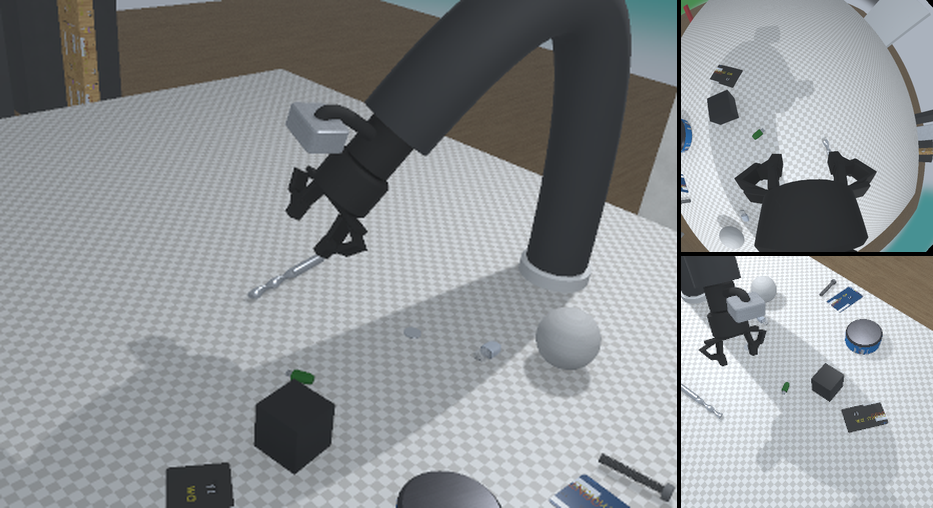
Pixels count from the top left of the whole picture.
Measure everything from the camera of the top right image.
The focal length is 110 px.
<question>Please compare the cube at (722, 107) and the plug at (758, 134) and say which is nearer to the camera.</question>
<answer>cube</answer>
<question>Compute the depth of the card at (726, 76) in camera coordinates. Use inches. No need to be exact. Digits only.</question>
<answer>8</answer>
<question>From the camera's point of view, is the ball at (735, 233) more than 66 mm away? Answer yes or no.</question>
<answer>Yes.</answer>
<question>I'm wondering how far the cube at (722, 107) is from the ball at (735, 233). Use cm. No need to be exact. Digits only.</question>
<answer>29</answer>
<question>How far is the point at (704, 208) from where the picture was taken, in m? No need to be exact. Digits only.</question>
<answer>0.14</answer>
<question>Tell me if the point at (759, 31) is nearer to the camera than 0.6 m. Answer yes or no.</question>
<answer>Yes.</answer>
